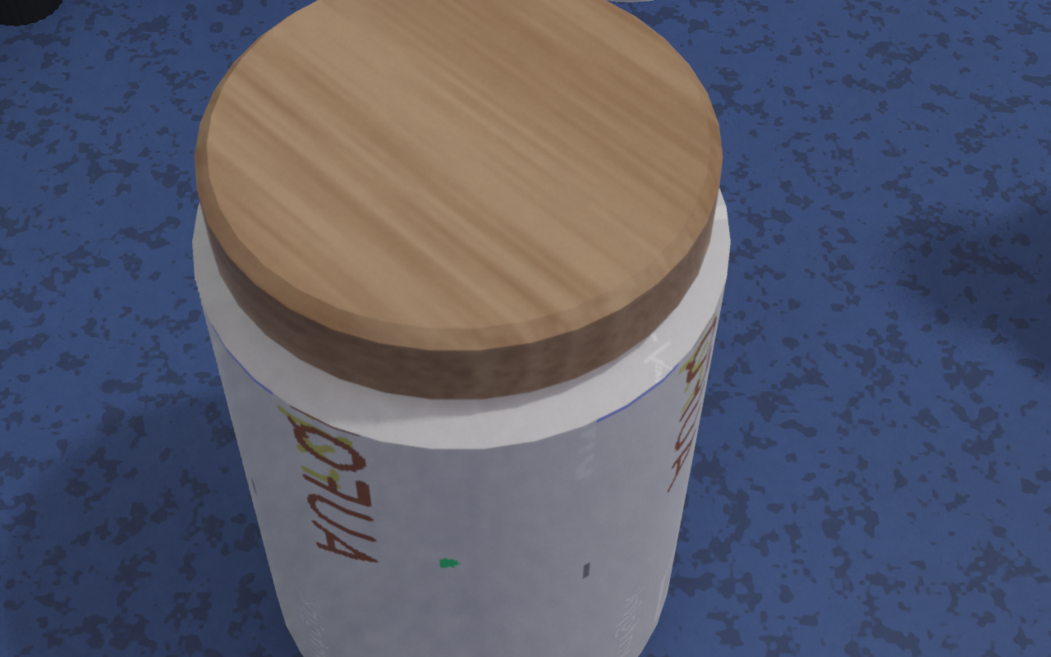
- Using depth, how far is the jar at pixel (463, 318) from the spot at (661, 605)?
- 121 mm.
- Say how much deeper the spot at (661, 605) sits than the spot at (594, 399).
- 87 mm.
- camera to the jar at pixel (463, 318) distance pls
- 190 mm.
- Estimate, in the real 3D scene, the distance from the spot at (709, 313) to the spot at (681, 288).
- 12 mm.
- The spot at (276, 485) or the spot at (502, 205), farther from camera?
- The spot at (276, 485).
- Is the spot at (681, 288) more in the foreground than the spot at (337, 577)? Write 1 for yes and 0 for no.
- 1
